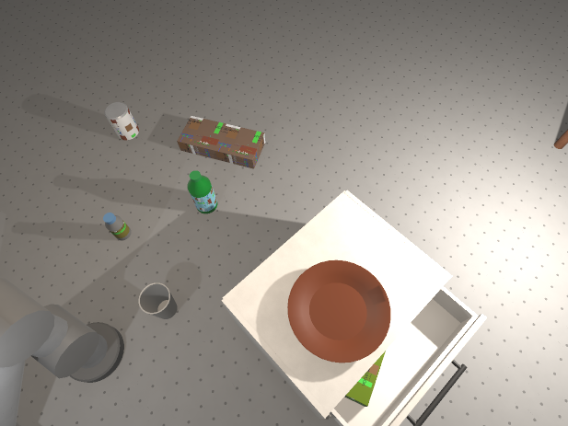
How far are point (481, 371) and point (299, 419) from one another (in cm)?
45.0

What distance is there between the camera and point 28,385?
93.7 centimetres

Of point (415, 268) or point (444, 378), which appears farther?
point (444, 378)

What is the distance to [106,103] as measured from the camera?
137.8cm

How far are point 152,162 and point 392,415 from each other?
987mm

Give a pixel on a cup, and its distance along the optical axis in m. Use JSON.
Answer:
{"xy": [157, 301], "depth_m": 1.008}

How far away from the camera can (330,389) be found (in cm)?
72.5

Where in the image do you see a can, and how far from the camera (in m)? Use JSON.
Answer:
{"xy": [121, 120], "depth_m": 1.214}

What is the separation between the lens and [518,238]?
1.089 metres

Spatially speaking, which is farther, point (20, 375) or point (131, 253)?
point (131, 253)

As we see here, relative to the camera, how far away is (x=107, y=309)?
3.354 ft

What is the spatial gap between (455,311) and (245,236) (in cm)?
57.5

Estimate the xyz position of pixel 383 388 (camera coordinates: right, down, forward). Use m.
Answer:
(0.209, 0.371, 0.812)

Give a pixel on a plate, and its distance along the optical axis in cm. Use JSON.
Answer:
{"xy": [339, 311], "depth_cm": 79.0}

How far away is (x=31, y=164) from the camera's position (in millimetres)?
1258

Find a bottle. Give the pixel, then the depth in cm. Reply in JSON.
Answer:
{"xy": [202, 192], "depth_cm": 105.4}

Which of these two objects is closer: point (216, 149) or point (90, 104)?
point (216, 149)

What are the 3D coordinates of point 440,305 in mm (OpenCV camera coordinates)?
(361, 215, 892)

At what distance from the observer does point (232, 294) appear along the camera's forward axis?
0.816 meters

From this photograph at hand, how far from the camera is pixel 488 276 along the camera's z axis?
1040mm

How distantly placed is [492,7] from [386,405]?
5.220ft
